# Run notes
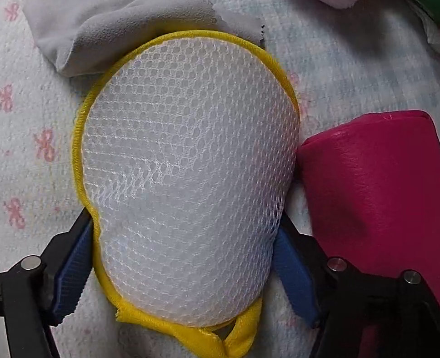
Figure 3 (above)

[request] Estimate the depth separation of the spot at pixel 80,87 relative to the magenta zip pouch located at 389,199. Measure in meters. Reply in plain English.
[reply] The spot at pixel 80,87 sits deeper in the scene than the magenta zip pouch located at 389,199, by 0.031 m.
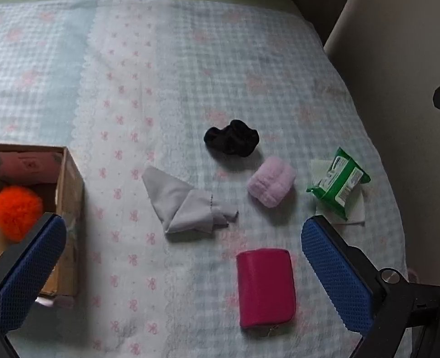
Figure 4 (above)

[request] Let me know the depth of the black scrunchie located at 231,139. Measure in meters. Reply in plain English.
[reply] The camera's distance to the black scrunchie located at 231,139 comes out to 0.392 m.
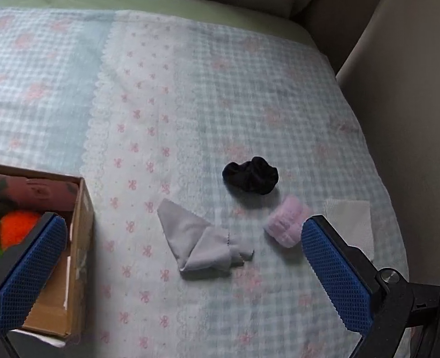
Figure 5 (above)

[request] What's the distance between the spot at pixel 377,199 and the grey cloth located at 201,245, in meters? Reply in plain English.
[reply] The direct distance between the spot at pixel 377,199 and the grey cloth located at 201,245 works out to 0.333 m.
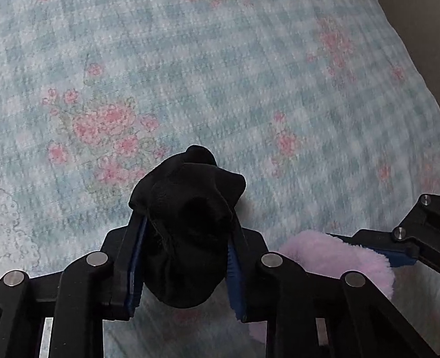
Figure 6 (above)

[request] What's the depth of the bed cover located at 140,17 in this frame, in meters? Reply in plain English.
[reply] In camera coordinates, the bed cover located at 140,17 has a depth of 0.124 m.
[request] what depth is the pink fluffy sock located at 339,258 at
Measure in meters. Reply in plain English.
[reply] The pink fluffy sock located at 339,258 is at a depth of 0.118 m.
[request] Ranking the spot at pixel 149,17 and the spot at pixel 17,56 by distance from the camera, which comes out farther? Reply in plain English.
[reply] Of the spot at pixel 149,17 and the spot at pixel 17,56, the one sitting further away is the spot at pixel 149,17.
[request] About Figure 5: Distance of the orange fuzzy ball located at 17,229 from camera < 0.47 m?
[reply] Yep.
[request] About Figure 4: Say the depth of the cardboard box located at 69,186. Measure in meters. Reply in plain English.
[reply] The camera sees the cardboard box located at 69,186 at a depth of 0.288 m.
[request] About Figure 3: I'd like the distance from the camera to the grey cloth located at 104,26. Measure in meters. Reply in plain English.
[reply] The camera's distance to the grey cloth located at 104,26 comes out to 0.082 m.
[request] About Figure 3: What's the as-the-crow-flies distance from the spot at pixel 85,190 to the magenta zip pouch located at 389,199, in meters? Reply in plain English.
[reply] As the crow flies, the spot at pixel 85,190 to the magenta zip pouch located at 389,199 is 0.112 m.
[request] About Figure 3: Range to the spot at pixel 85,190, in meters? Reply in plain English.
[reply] Looking through the camera, the spot at pixel 85,190 is about 0.100 m away.
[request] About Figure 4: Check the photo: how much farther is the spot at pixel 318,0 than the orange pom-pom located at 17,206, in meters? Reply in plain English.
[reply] Compared with the orange pom-pom located at 17,206, the spot at pixel 318,0 is farther from the lens by 0.407 m.
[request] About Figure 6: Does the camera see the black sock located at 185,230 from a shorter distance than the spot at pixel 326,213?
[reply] Yep.
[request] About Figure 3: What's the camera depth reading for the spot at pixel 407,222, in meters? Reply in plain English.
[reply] The range from the camera to the spot at pixel 407,222 is 0.085 m.
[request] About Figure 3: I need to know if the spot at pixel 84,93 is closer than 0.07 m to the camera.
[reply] Nope.
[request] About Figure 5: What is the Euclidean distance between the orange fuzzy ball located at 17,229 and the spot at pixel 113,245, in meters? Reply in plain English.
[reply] distance from the orange fuzzy ball located at 17,229 to the spot at pixel 113,245 is roughly 0.125 m
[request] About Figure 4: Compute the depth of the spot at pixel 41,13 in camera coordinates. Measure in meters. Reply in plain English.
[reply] In camera coordinates, the spot at pixel 41,13 has a depth of 0.468 m.
